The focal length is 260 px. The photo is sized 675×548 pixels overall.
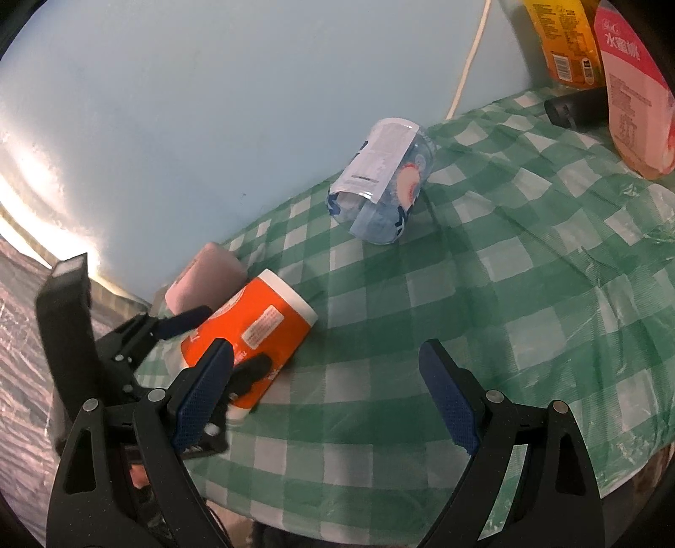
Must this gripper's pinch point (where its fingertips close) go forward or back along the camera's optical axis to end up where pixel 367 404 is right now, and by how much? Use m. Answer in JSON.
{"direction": "forward", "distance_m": 0.022}

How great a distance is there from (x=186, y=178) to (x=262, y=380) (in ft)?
1.09

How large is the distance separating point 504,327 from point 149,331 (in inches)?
9.96

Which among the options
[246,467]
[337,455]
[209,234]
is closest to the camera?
[337,455]

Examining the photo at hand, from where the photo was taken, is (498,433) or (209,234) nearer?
(498,433)

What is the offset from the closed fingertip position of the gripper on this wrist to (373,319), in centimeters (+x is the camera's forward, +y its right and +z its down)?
(5.6, 3.1, -0.4)

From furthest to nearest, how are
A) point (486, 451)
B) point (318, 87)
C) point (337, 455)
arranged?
point (318, 87)
point (337, 455)
point (486, 451)

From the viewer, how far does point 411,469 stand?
0.362ft

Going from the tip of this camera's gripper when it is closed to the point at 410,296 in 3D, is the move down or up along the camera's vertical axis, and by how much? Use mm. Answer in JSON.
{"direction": "up", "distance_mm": 21}

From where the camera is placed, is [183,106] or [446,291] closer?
[446,291]

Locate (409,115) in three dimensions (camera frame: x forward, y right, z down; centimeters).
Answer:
(27.4, 10.2, -20.0)

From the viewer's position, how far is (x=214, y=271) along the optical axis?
0.902ft

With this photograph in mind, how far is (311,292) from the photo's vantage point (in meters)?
0.24

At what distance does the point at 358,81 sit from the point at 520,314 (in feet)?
0.95

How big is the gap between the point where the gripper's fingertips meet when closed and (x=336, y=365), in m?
0.06

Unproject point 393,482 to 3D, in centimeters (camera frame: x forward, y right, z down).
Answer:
(11.0, 3.7, 12.0)

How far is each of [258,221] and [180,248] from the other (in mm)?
201

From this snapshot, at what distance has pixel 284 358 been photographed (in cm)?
17.9

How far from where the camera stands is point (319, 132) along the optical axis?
29.9 centimetres

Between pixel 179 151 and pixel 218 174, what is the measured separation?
2.94 inches

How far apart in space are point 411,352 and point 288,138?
0.29 m

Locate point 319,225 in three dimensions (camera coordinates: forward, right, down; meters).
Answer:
(0.293, -0.010, -0.055)

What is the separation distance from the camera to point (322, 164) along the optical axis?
336 millimetres

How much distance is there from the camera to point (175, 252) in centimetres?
47.4

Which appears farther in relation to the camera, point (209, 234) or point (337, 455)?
point (209, 234)

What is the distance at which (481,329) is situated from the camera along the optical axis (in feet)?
0.44

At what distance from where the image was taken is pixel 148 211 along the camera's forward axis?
1.269 ft
